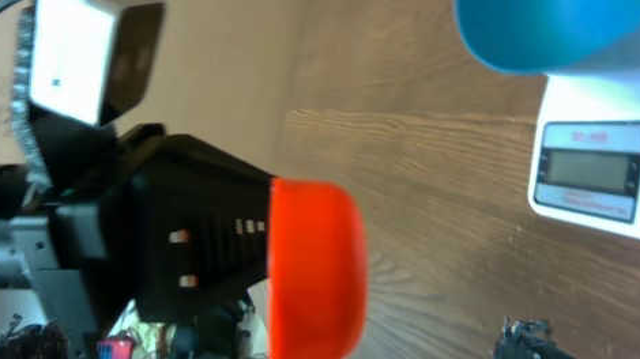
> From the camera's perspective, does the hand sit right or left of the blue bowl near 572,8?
left
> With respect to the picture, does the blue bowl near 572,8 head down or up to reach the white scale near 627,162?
down
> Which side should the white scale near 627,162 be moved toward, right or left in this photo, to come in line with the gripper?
left
